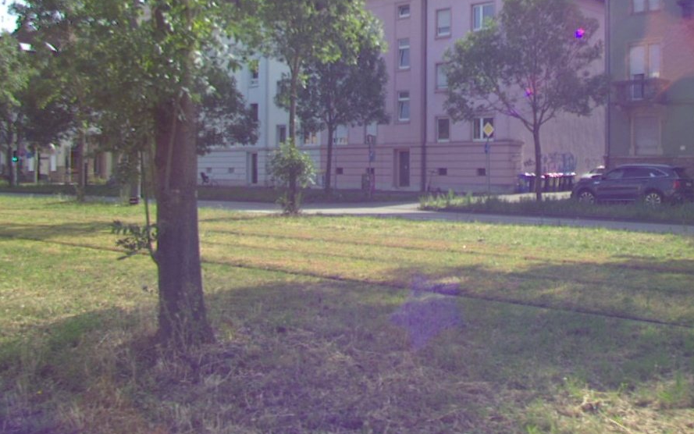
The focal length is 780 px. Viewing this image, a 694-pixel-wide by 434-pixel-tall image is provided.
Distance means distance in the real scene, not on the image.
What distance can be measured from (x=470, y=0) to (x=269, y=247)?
110ft

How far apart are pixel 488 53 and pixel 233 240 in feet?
54.4

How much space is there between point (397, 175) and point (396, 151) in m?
1.48

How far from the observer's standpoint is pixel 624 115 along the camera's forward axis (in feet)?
117

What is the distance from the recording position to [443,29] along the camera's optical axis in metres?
44.8

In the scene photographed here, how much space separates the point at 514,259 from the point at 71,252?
279 inches

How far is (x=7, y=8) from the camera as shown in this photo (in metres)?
29.2

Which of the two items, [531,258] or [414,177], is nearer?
[531,258]

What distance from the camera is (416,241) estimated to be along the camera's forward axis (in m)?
14.0

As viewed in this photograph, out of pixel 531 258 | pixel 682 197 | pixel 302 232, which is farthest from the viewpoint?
pixel 682 197

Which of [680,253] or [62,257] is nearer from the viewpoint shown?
[680,253]

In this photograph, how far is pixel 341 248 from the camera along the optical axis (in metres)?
13.0

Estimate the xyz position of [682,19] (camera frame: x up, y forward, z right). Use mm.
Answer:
(8897, 33854, 15580)

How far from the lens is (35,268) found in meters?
10.9

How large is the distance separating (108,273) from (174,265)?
1043 millimetres

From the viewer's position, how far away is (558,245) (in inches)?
509

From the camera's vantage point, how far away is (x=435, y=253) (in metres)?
11.9

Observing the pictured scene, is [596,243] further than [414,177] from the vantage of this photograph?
No

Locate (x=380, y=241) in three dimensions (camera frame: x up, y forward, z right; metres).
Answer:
(-0.42, 14.16, 0.64)

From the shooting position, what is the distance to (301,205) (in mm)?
39182

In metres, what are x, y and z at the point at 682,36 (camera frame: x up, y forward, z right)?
(8.09, 33.89, 15.54)

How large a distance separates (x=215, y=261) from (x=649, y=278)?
19.6 feet

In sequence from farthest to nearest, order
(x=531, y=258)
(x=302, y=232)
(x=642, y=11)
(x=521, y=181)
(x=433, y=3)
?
(x=433, y=3), (x=521, y=181), (x=642, y=11), (x=302, y=232), (x=531, y=258)
